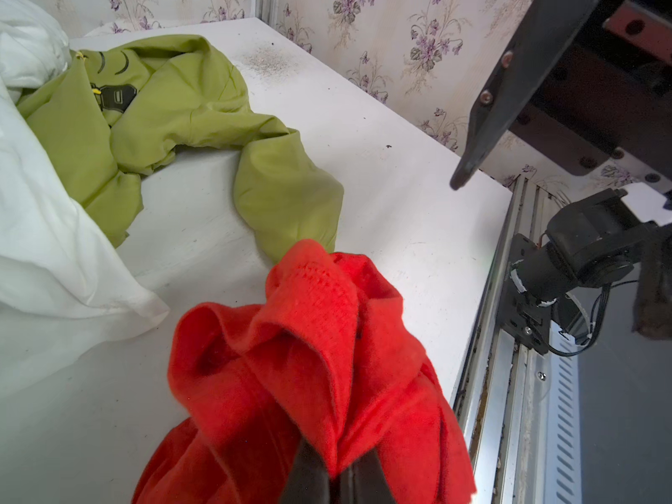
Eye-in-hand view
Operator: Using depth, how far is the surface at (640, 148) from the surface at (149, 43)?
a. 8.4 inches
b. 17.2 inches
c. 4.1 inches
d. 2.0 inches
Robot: b. 17.2 inches
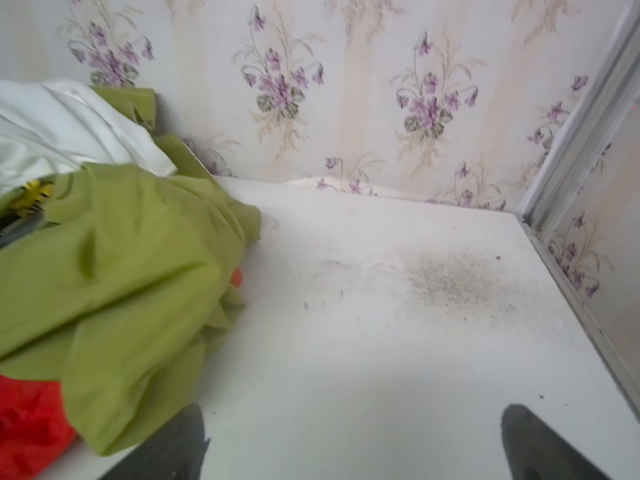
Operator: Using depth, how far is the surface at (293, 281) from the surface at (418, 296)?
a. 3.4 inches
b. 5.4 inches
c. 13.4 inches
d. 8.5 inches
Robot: b. 5.4 inches
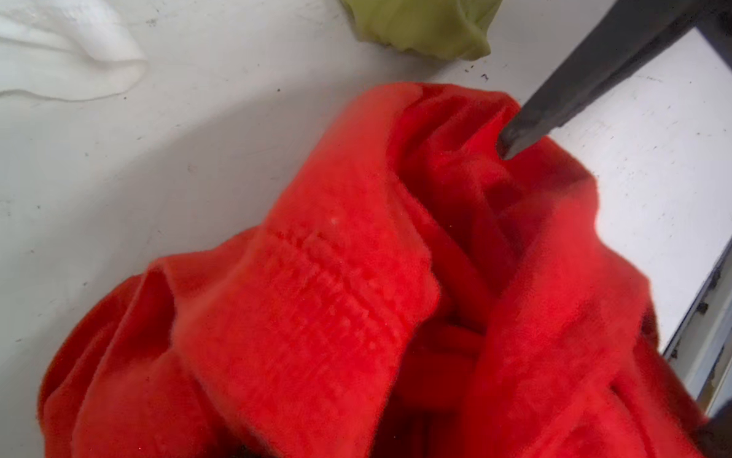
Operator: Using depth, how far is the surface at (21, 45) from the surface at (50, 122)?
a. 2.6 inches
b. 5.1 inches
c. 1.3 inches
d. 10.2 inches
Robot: c. 1.3 inches
